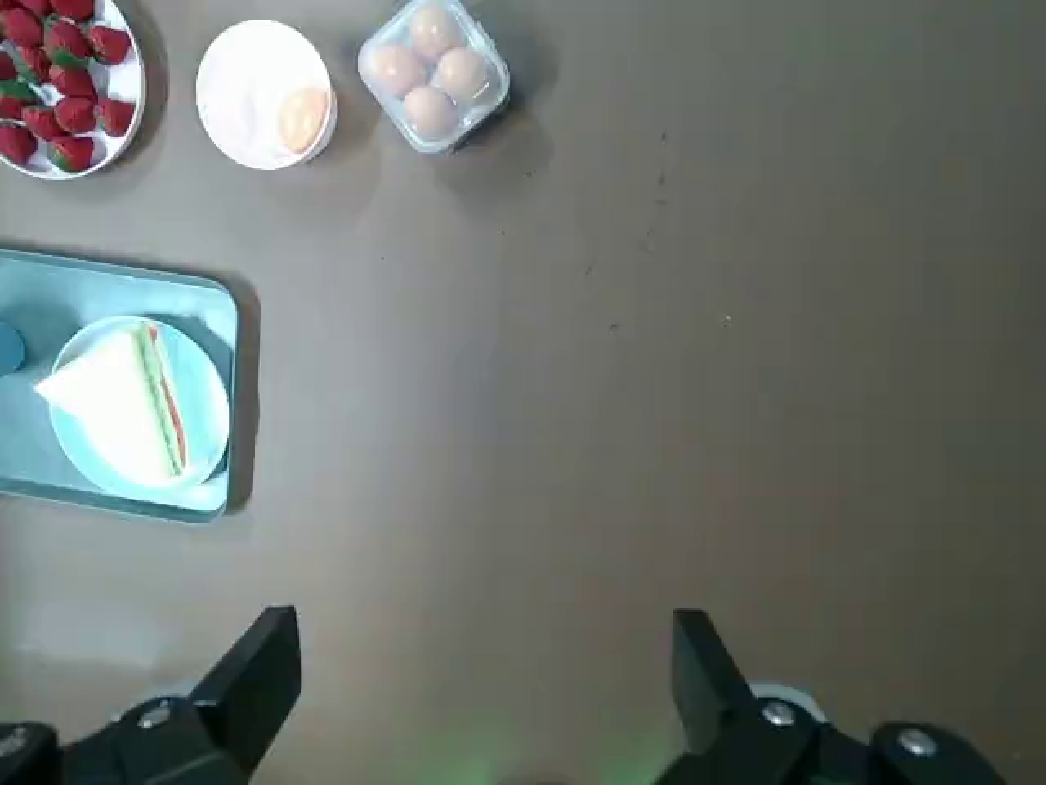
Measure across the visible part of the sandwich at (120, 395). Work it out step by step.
True size ≈ 13.4 cm
Edges: (90, 350), (175, 476)
Apparent size = √((175 - 90)² + (476 - 350)²) = 152 px
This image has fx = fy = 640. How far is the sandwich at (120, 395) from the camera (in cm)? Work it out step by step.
Depth = focal length × true size / apparent size = 640 × 13.4 / 152 = 56.4 cm
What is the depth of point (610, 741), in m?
0.659
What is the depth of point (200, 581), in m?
0.666
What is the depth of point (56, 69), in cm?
55.1
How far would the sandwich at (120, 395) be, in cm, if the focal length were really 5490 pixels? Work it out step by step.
Depth = focal length × true size / apparent size = 5490 × 13.4 / 152 = 484.0 cm
